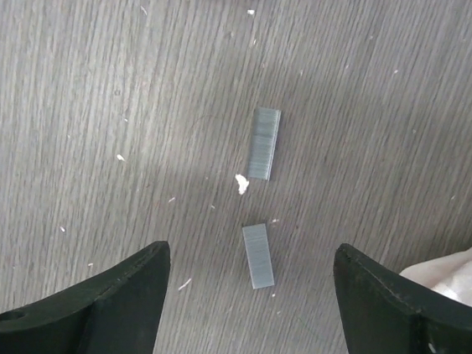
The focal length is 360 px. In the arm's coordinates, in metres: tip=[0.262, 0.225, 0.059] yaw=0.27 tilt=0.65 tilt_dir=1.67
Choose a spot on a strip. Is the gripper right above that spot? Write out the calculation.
Strip: at (254, 232)
Where the gripper would land: (238, 218)
Error right in the image ≈ 0.008 m
Error up in the image ≈ -0.006 m
Image right, in the arm's axes = (cos(yaw), sin(yaw)) = (cos(0.27), sin(0.27)) = (0.964, 0.267)
Image up, in the arm's axes = (-sin(yaw), cos(yaw)) = (-0.267, 0.964)
Move = error right × image right + error up × image up = 0.008 × (0.964, 0.267) + (-0.006) × (-0.267, 0.964) = (0.009, -0.004) m
Goal = tip + move = (0.262, 0.225) + (0.009, -0.004) = (0.271, 0.221) m
Distance to move = √(0.009² + (-0.004)²) = 0.010 m
Lined up (within 0.02 m)? 0.010 < 0.02, so yes
